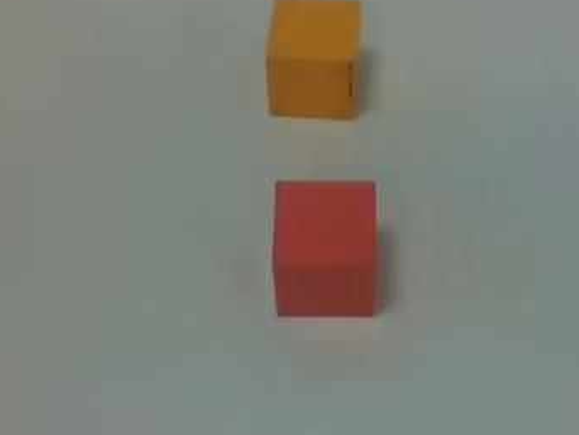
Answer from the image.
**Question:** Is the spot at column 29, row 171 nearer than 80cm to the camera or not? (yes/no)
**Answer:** Yes

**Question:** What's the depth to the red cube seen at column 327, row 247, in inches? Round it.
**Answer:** 15in

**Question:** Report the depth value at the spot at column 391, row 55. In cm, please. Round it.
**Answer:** 52cm

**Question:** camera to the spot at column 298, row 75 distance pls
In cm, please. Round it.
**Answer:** 47cm

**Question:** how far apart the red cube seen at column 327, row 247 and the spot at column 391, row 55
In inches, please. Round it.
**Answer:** 6in

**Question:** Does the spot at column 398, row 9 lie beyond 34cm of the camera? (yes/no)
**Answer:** Yes

